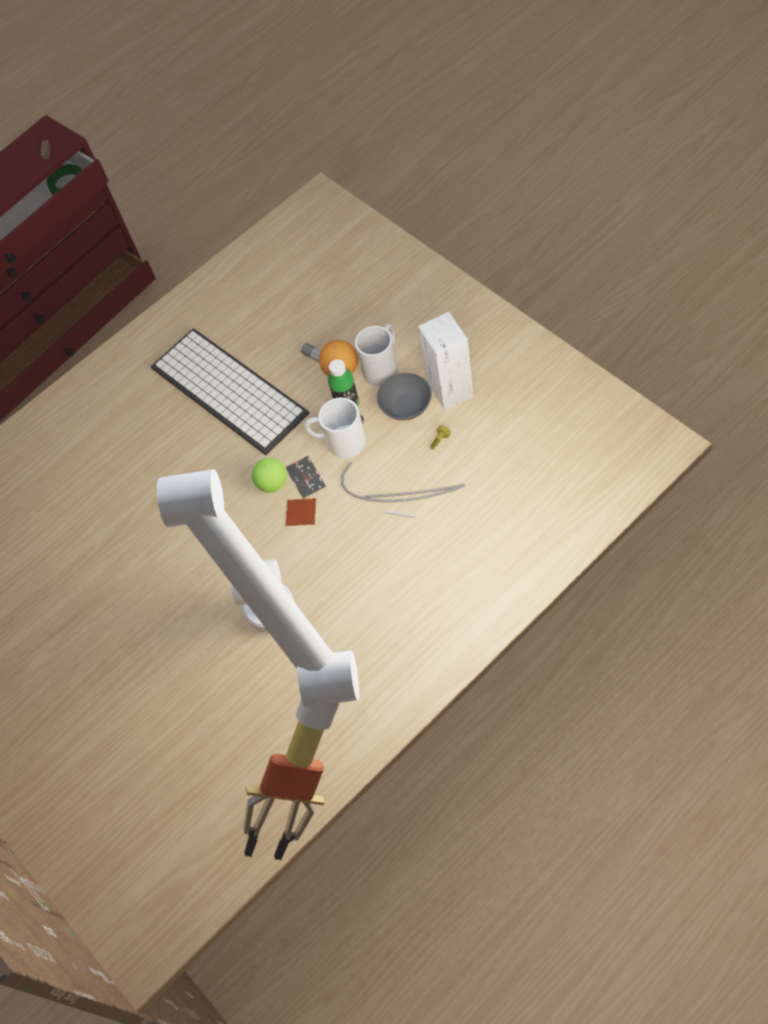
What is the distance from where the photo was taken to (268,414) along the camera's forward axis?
239.5cm

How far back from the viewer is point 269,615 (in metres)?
1.669

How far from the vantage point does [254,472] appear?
7.493 ft

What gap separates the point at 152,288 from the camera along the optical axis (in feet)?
12.172

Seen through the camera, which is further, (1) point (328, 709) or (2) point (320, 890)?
(2) point (320, 890)

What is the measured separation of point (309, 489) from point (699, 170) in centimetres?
203.5

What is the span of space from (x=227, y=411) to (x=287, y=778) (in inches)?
36.37

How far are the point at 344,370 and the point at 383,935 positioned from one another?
4.272 feet

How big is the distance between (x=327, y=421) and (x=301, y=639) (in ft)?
2.454

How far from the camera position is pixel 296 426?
238.9 centimetres

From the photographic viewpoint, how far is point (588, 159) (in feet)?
12.255

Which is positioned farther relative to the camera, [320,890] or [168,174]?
[168,174]

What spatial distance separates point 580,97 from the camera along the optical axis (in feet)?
12.711

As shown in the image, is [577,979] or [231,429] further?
[577,979]

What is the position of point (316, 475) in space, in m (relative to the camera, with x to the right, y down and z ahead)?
(-0.135, -0.073, 2.327)

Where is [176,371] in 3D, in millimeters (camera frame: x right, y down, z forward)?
(-442, -300, 2481)

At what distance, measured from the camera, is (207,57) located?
13.837 feet
